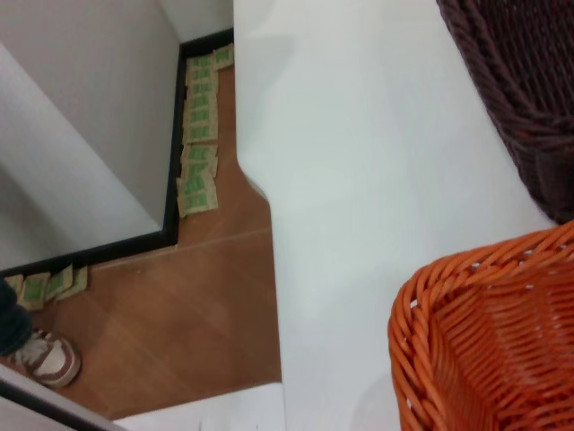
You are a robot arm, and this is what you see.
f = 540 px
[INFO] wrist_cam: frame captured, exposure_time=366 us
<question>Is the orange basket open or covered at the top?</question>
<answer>The orange basket is open at the top.</answer>
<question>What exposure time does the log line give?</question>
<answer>366 us</answer>
<question>what's the real distance the brown floor at (196, 315) to the orange basket at (489, 346)
Use a full sentence.</question>
<answer>From the brown floor at (196, 315) to the orange basket at (489, 346) it is 3.3 ft.</answer>
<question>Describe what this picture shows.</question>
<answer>A white surface holds an orange woven basket and a dark woven one, and beside it is a brown floor with green and tan packets along the wall and someone's shoe at the left.</answer>
<question>What's the distance from my viewpoint to the brown floor at (196, 315)? Use a full sentence.</question>
<answer>Measured from the camera, the brown floor at (196, 315) is 4.0 ft away.</answer>
<question>Say whether point (82, 369) sits closer to the lens than point (332, 174) does. (Y/N)</question>
<answer>N</answer>
